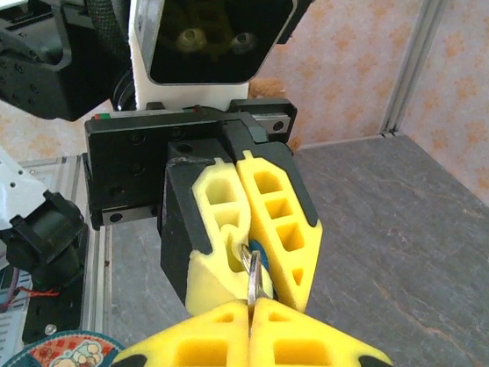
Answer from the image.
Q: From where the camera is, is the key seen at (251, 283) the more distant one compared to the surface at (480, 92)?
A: nope
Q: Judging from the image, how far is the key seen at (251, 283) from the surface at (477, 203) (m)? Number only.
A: 0.739
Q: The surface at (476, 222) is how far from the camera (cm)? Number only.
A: 62.7
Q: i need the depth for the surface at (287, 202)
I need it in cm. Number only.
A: 13.5
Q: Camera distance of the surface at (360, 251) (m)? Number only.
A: 0.570
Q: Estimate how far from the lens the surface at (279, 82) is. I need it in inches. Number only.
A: 23.5
